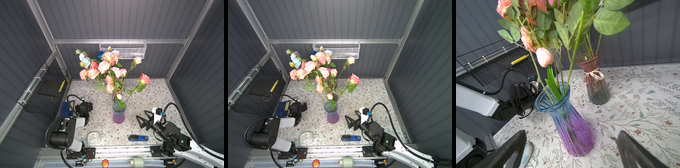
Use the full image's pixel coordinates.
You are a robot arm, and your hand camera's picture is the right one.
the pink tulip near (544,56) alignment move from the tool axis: left 2.3 inches, up 1.5 inches
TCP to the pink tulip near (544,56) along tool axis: 6.0 inches
